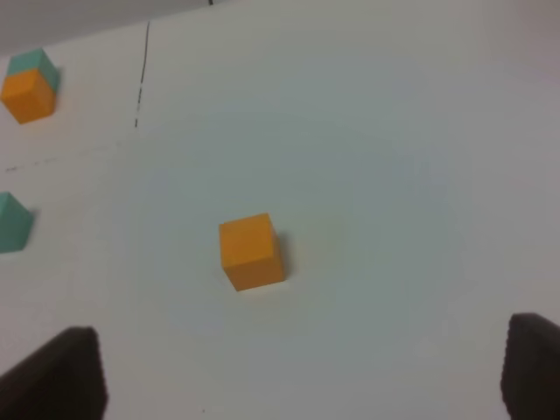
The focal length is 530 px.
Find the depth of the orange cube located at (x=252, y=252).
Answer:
approx. 15.0 in
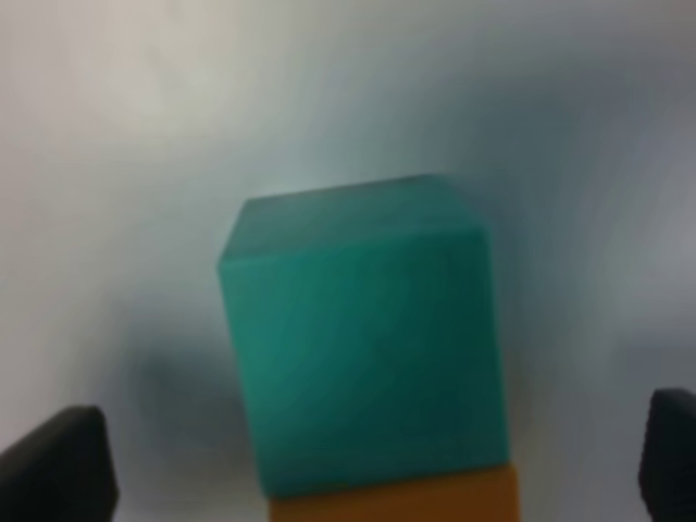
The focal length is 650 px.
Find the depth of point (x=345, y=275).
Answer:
approx. 4.0 in
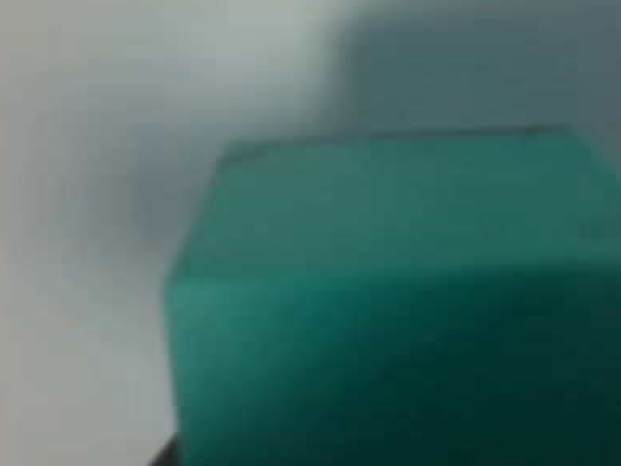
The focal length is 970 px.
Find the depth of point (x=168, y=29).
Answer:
approx. 6.0 in
